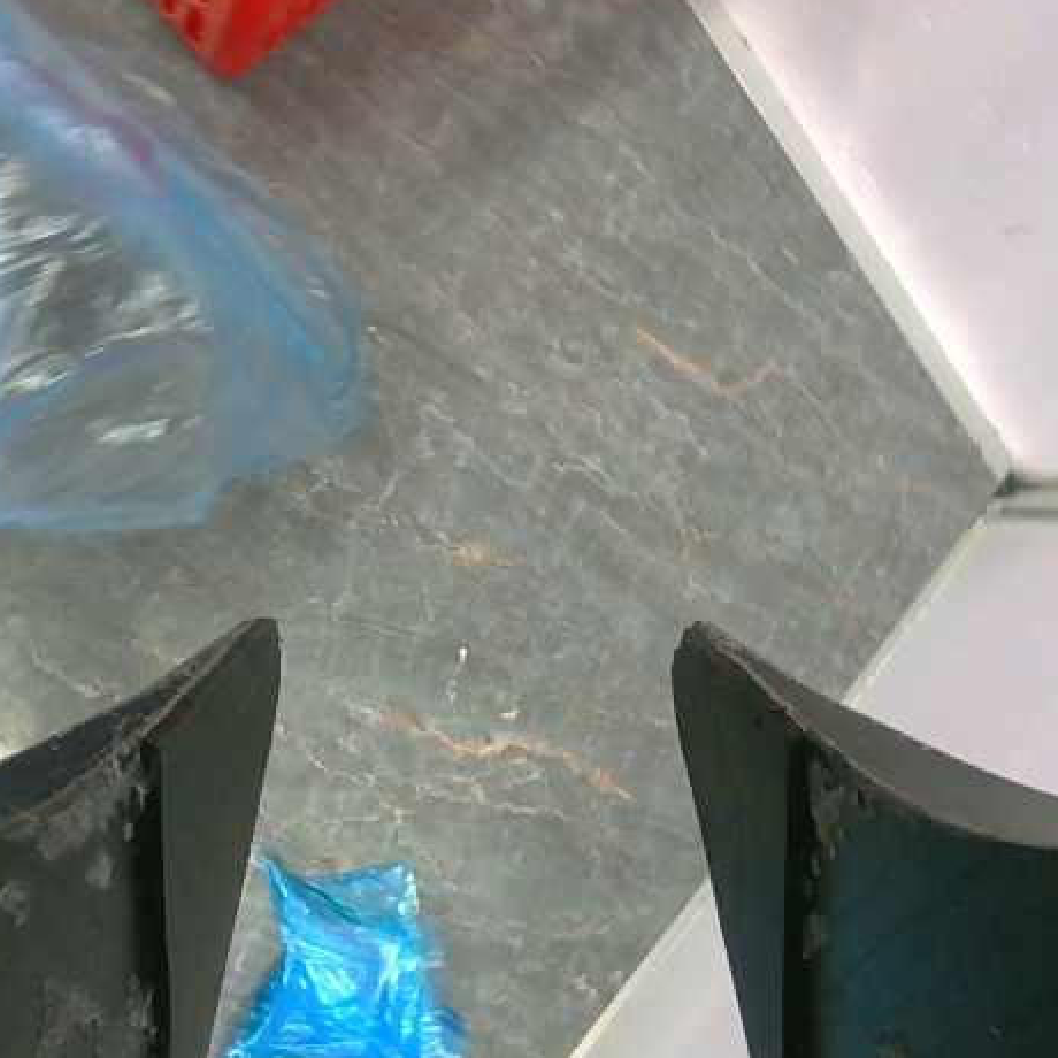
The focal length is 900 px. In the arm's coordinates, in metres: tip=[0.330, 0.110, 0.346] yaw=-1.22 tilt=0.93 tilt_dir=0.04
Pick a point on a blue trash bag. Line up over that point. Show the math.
Blue trash bag: at (348, 1010)
Spot straight below the gripper: (225, 560)
Error right in the image: about 0.058 m
Error up in the image: about -0.237 m
Image right, in the arm's axes = (cos(yaw), sin(yaw)) = (cos(-1.22), sin(-1.22)) = (0.344, -0.939)
Image up, in the arm's axes = (-sin(yaw), cos(yaw)) = (0.939, 0.344)
Move = error right * image right + error up * image up = 0.058 * (0.344, -0.939) + (-0.237) * (0.939, 0.344) = (-0.203, -0.136) m
Target = tip + move = (0.330, 0.110) + (-0.203, -0.136) = (0.127, -0.026) m
Length of the move = sqrt((-0.203)^2 + (-0.136)^2) = 0.244 m
Already lined up (within 0.02 m)? 0.244 >= 0.02, so no
